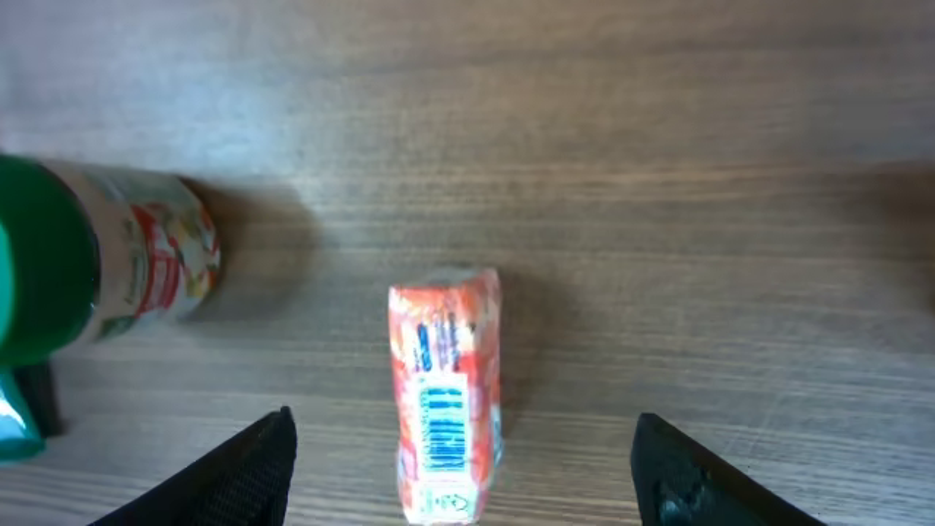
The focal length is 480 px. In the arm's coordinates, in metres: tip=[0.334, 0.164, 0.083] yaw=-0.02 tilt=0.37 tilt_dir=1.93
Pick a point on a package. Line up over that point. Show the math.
Package: pixel (446, 306)
Going straight down, the gripper lands at: (484, 369)
Gap right in the picture: about -0.010 m
Gap up in the picture: about 0.019 m
Picture right, in the arm's axes = (cos(yaw), sin(yaw)) = (cos(-0.02), sin(-0.02)) = (1.000, -0.020)
Picture up, in the arm's axes = (-sin(yaw), cos(yaw)) = (0.020, 1.000)
Move = gap right * picture right + gap up * picture up = -0.010 * (1.000, -0.020) + 0.019 * (0.020, 1.000) = (-0.010, 0.019) m
Goal = tip + move = (0.334, 0.164) + (-0.010, 0.019) = (0.324, 0.183) m
Length of the move = sqrt((-0.010)^2 + 0.019^2) = 0.021 m
Lined up already (within 0.02 m)? 0.021 >= 0.02, so no
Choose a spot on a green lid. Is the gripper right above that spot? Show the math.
Green lid: pixel (47, 235)
Going straight down, the gripper lands at: (484, 369)
Gap right in the picture: about -0.122 m
Gap up in the picture: about 0.038 m
Picture right, in the arm's axes = (cos(yaw), sin(yaw)) = (cos(-0.02), sin(-0.02)) = (1.000, -0.020)
Picture up, in the arm's axes = (-sin(yaw), cos(yaw)) = (0.020, 1.000)
Move = gap right * picture right + gap up * picture up = -0.122 * (1.000, -0.020) + 0.038 * (0.020, 1.000) = (-0.121, 0.040) m
Goal = tip + move = (0.334, 0.164) + (-0.121, 0.040) = (0.213, 0.204) m
Length of the move = sqrt((-0.121)^2 + 0.040^2) = 0.127 m
Lined up (within 0.02 m)? 0.127 >= 0.02, so no
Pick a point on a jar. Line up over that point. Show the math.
Jar: pixel (108, 235)
Going straight down, the gripper lands at: (484, 369)
Gap right in the picture: about -0.120 m
Gap up in the picture: about 0.038 m
Picture right, in the arm's axes = (cos(yaw), sin(yaw)) = (cos(-0.02), sin(-0.02)) = (1.000, -0.020)
Picture up, in the arm's axes = (-sin(yaw), cos(yaw)) = (0.020, 1.000)
Move = gap right * picture right + gap up * picture up = -0.120 * (1.000, -0.020) + 0.038 * (0.020, 1.000) = (-0.119, 0.040) m
Goal = tip + move = (0.334, 0.164) + (-0.119, 0.040) = (0.215, 0.204) m
Length of the move = sqrt((-0.119)^2 + 0.040^2) = 0.126 m
Lined up already (within 0.02 m)? 0.126 >= 0.02, so no
